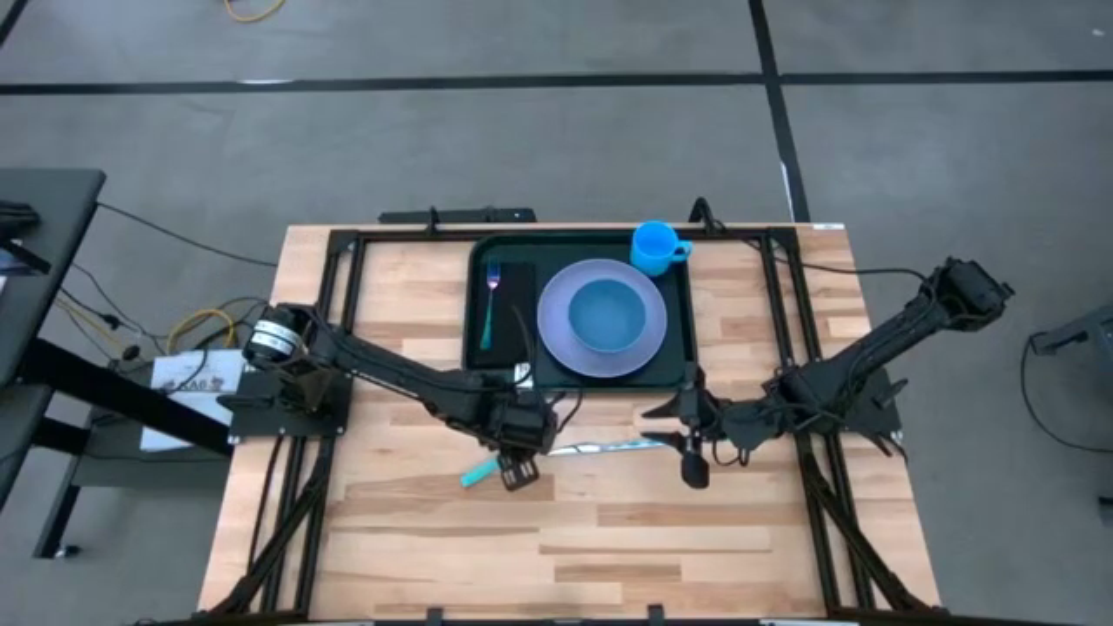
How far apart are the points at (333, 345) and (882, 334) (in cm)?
68.9
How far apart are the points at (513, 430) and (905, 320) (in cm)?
52.7
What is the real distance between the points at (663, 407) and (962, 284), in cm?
43.2
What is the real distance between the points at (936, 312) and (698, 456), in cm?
35.6
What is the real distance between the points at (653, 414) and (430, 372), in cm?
36.6
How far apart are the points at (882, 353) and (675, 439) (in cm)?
29.9
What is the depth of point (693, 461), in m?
0.787
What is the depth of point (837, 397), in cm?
73.3
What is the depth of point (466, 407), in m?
0.711
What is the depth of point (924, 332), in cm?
69.3
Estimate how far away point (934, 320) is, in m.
0.686
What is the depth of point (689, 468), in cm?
78.5
